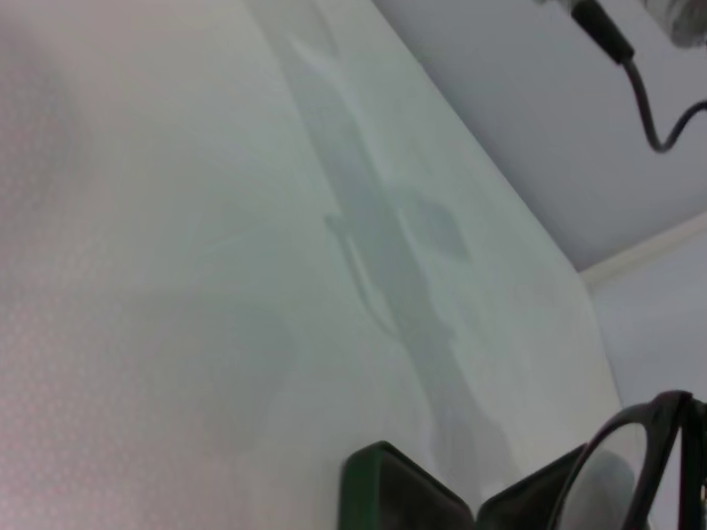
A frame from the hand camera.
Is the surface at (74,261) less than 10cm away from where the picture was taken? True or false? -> False
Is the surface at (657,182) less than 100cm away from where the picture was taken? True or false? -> True
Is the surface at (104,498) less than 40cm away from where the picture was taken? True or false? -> True
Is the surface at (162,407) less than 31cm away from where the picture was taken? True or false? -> True
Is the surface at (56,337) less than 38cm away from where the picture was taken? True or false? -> True
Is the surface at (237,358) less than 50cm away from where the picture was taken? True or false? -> True
